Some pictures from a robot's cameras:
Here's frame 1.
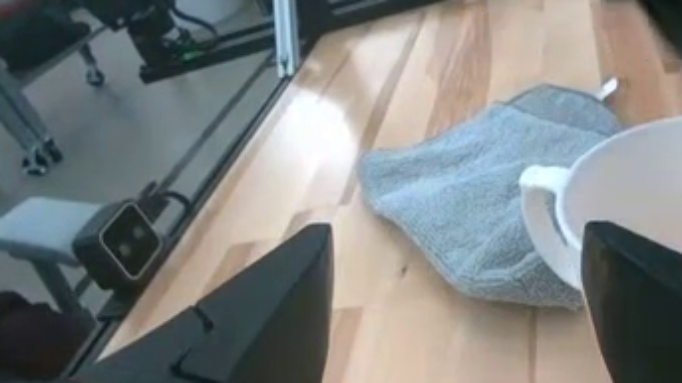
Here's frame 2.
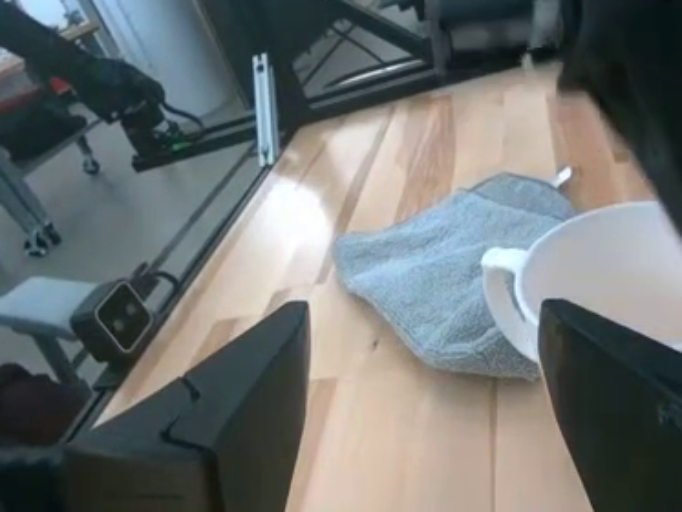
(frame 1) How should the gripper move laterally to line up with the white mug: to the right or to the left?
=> right
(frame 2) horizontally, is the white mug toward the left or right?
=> right
